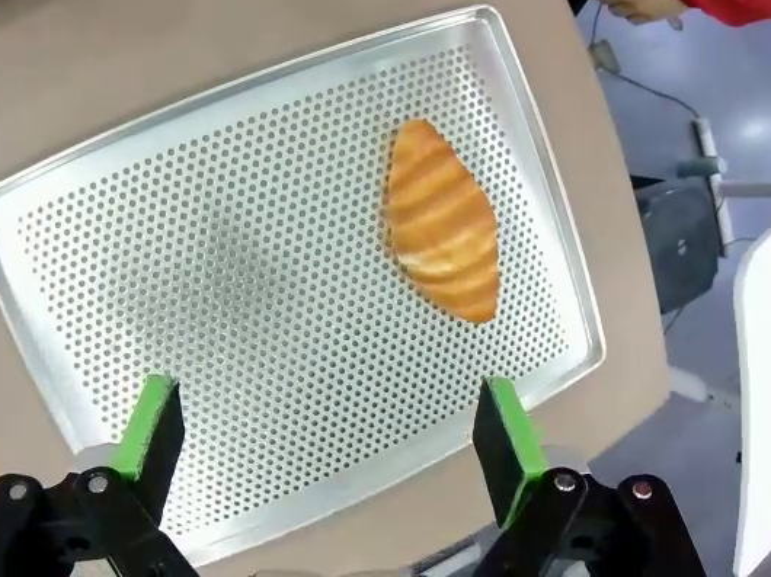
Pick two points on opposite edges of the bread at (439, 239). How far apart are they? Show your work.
Real size ≈ 12.4 cm
Endpoints: (435, 129), (443, 312)
Apparent size = √((443 − 435)² + (312 − 129)²) = 183 px
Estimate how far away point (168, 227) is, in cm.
33.3
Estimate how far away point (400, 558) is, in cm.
38.3
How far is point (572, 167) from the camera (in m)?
0.39
